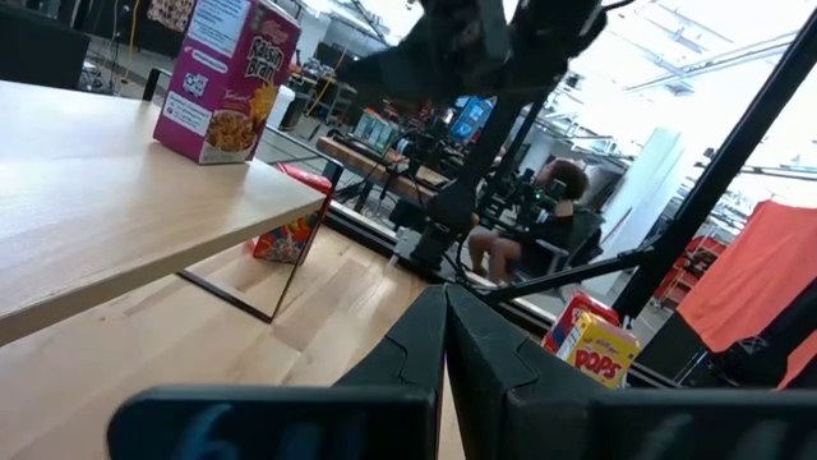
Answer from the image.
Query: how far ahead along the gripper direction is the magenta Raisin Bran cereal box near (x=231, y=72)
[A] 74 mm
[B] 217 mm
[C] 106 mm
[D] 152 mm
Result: B
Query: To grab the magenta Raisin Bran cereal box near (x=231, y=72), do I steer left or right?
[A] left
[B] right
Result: A
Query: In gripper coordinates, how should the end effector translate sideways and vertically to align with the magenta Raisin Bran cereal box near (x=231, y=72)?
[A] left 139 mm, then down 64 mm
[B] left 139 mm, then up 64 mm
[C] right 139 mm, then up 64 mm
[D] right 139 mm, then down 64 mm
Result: B
